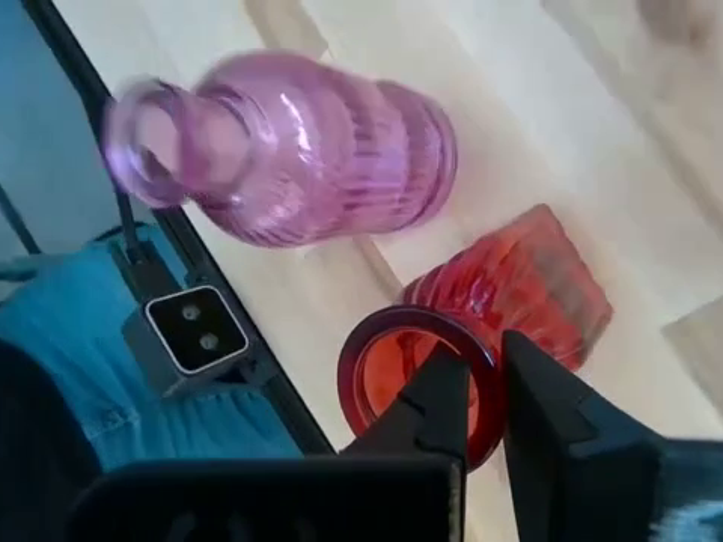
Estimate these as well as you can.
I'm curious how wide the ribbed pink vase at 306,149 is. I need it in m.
0.058
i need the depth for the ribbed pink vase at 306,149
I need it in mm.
138
